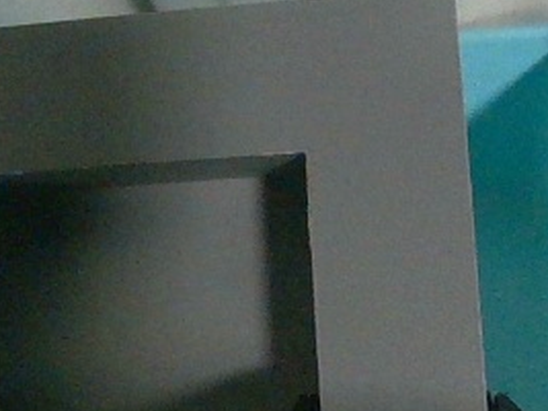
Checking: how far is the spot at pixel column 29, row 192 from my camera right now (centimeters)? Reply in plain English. The spot at pixel column 29, row 192 lies at roughly 11.0 centimeters from the camera.
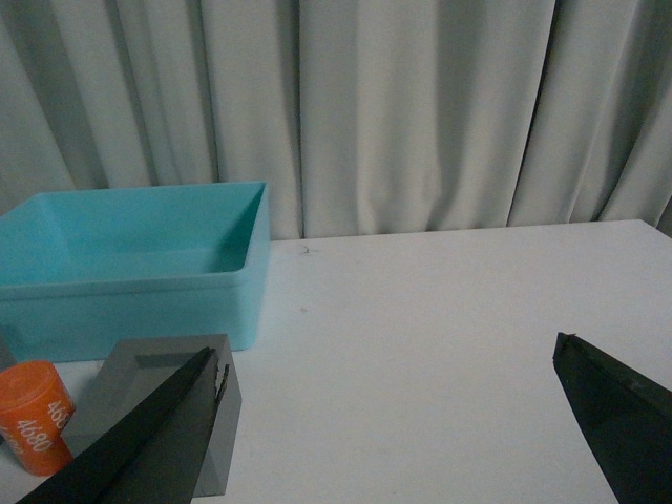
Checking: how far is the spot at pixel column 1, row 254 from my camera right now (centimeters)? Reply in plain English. The spot at pixel column 1, row 254 lies at roughly 48.1 centimeters from the camera.
